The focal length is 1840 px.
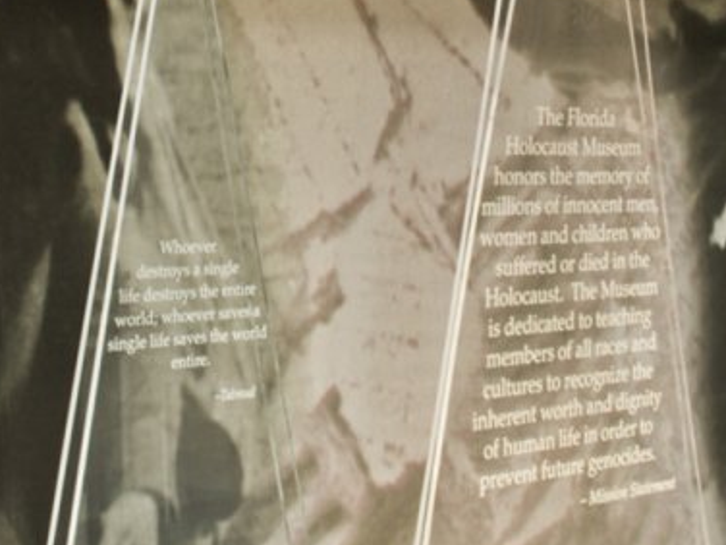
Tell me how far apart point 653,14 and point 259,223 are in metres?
1.32

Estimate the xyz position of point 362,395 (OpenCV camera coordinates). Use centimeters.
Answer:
(0, 23, 347)

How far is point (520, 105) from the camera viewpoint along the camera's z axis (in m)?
3.83

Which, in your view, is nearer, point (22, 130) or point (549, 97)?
point (22, 130)

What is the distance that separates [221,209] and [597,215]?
112 cm

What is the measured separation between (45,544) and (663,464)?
1702 mm

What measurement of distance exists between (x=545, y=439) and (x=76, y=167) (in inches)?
52.4

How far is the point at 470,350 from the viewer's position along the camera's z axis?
3697 millimetres

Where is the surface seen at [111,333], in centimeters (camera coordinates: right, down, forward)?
(-41, 10, 301)

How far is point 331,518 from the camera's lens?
342 cm

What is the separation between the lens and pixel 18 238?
2.90 meters

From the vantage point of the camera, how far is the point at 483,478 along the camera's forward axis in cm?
372

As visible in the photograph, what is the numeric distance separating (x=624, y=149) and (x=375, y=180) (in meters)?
0.80

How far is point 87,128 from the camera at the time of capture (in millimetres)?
3001

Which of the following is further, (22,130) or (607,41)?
(607,41)

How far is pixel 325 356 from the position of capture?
3.40 meters

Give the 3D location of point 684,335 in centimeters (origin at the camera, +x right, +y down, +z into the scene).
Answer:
(74, 14, 422)

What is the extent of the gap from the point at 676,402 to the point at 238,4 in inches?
60.2

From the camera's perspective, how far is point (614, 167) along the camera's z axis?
4035mm

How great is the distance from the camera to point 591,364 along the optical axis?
397 centimetres
